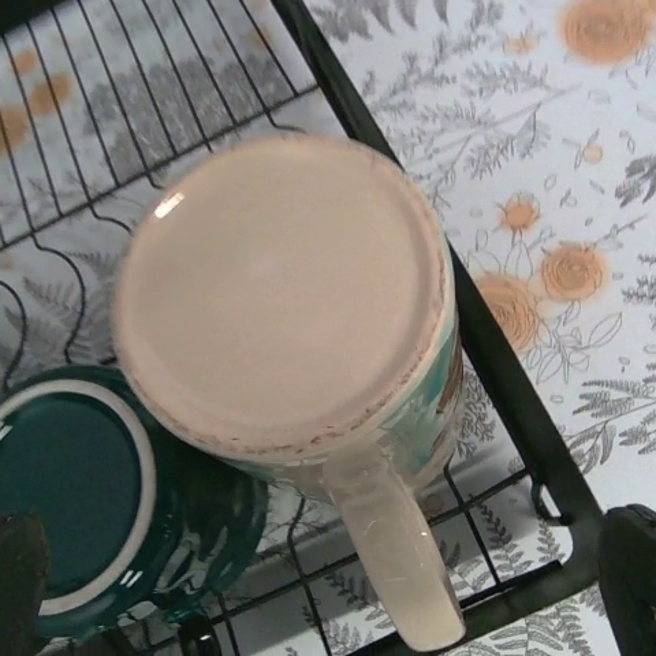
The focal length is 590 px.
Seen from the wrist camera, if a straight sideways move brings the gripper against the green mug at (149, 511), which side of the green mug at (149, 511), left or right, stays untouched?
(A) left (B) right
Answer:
A
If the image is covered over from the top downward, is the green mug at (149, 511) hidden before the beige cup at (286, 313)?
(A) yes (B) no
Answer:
B
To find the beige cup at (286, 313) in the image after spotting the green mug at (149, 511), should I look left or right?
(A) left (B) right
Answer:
B
